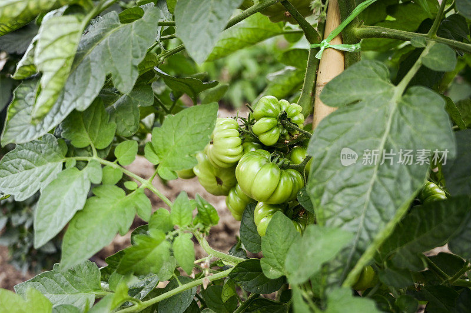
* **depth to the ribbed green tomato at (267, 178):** 20.5 in
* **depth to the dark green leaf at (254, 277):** 20.0 in
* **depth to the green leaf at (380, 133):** 16.1 in
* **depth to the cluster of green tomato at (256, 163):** 21.1 in
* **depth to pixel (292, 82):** 30.4 in
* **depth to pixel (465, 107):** 26.7 in
